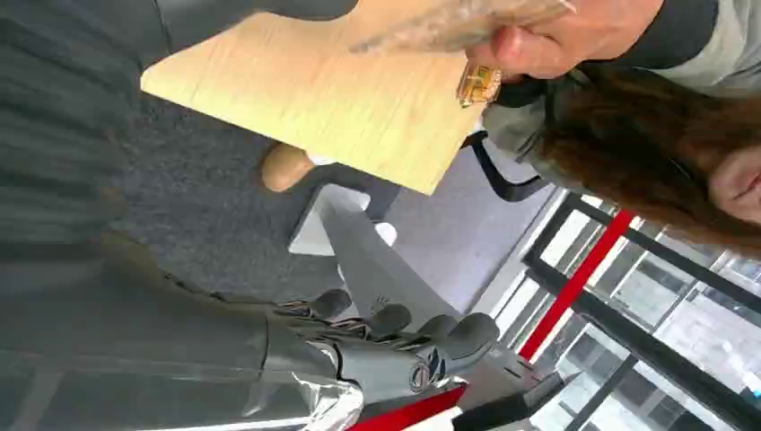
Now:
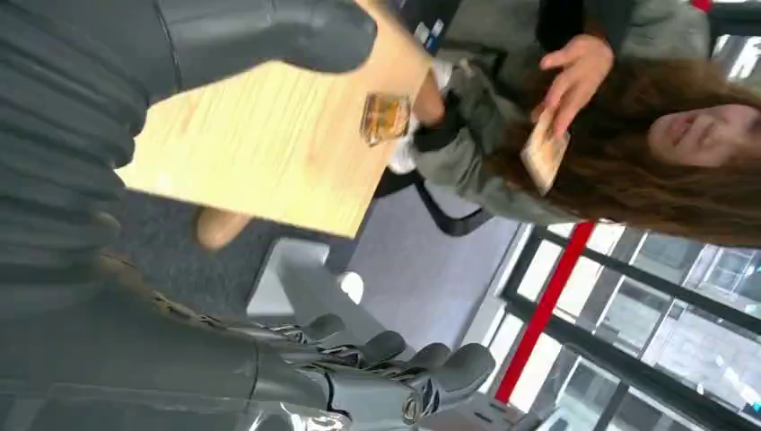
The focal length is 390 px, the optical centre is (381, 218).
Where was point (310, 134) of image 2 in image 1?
[415, 93]
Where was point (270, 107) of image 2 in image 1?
[389, 65]
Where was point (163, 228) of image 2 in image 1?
[222, 164]
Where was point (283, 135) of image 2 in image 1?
[393, 92]
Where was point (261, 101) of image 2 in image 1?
[383, 60]
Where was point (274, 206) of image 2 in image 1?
[373, 158]
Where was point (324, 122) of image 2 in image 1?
[428, 83]
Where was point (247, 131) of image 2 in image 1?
[366, 87]
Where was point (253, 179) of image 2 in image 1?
[362, 132]
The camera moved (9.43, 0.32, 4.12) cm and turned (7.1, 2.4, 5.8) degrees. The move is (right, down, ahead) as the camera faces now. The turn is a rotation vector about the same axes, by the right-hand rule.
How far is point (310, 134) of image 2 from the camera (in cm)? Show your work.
Match in image 1: (415, 93)
Lens distortion: small
Corrected for the turn = (415, 93) rotated by (-7.1, -2.4, -5.8) degrees = (388, 143)
Parallax in x = 388 − 310 = 78 px
Pixels from centre = 388 − 381 = 7 px
Depth = (focal length × move right − pixels from centre × move ahead) ÷ parallax = (390 × 9.43 − 7 × 4.12) ÷ 78 = (3677.7 − 28.84) ÷ 78 = 3648.86 ÷ 78 = 46.8 cm
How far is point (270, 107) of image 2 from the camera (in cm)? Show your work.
Match in image 1: (389, 65)
Lens distortion: small
Corrected for the turn = (389, 65) rotated by (-7.1, -2.4, -5.8) degrees = (360, 119)
Parallax in x = 360 − 270 = 90 px
Pixels from centre = 360 − 381 = -21 px
Depth = (focal length × move right − pixels from centre × move ahead) ÷ parallax = (390 × 9.43 − (-21) × 4.12) ÷ 90 = (3677.7 − (-86.52)) ÷ 90 = 3764.22 ÷ 90 = 41.8 cm
